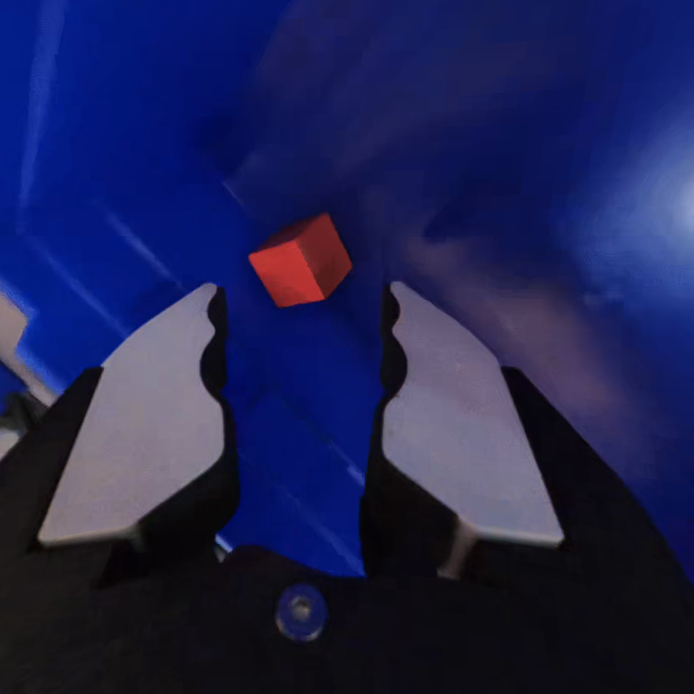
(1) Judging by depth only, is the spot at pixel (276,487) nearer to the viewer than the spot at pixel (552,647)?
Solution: No
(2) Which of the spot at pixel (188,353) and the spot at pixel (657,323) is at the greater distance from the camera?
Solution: The spot at pixel (657,323)
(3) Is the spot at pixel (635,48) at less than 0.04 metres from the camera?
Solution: No
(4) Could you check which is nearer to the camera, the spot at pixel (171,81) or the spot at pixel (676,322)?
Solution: The spot at pixel (171,81)
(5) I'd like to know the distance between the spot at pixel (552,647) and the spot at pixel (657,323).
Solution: 0.122 metres
